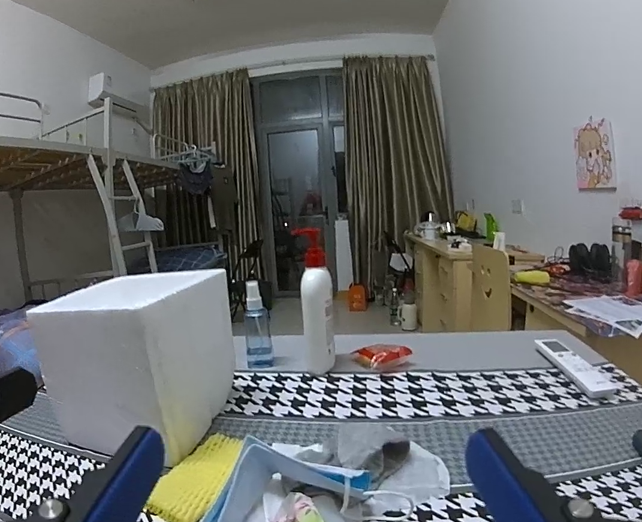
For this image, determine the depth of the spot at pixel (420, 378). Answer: Around 18.2 inches
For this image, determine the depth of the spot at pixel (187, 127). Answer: Around 157.3 inches
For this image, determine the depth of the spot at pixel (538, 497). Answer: Around 2.4 inches
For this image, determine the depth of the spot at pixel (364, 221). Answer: Around 154.8 inches
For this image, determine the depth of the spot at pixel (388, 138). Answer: Around 150.6 inches
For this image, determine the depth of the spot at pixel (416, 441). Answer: Around 12.7 inches
